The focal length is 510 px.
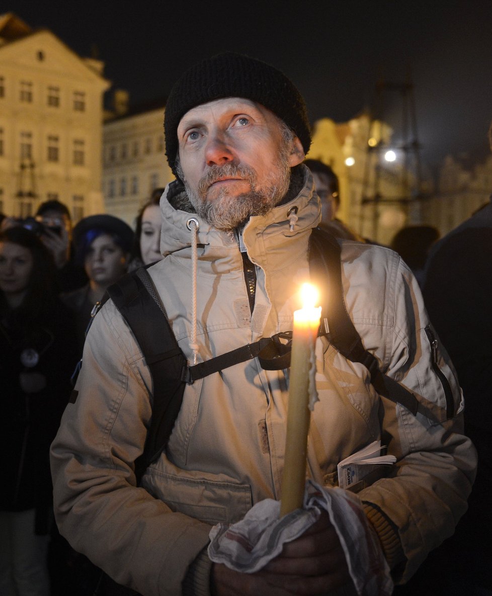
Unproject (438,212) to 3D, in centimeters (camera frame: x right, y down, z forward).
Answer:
(1876, -832, 5003)

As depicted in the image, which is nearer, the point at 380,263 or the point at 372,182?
the point at 380,263

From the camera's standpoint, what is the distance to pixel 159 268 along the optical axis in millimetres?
1803

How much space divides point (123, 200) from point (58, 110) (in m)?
10.9

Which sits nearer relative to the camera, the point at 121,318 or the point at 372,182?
the point at 121,318

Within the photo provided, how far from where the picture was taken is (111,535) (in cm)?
140

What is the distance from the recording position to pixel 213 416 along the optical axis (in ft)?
5.06

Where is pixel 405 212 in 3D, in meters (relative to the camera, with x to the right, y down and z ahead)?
(3.16, -1.69, 10.20)

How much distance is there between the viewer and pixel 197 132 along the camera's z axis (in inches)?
73.4

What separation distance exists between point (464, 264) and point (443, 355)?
2.58 feet

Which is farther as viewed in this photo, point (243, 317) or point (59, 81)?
point (59, 81)

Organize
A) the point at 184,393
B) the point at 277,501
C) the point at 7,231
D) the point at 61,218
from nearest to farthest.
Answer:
the point at 277,501 < the point at 184,393 < the point at 7,231 < the point at 61,218

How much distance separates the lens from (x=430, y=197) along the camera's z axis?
10.2 m

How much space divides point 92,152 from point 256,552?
125 feet

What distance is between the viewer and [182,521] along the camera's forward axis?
4.63ft

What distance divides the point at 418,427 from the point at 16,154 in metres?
37.1

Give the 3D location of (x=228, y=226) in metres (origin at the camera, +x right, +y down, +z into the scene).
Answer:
(-0.06, -0.23, 1.66)

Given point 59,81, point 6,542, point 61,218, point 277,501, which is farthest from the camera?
point 59,81

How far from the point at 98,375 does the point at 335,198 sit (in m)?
2.77

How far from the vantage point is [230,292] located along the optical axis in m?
1.65

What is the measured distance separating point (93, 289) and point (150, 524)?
3.00 metres

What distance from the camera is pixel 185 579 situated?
4.28 feet

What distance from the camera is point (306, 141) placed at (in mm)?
2066
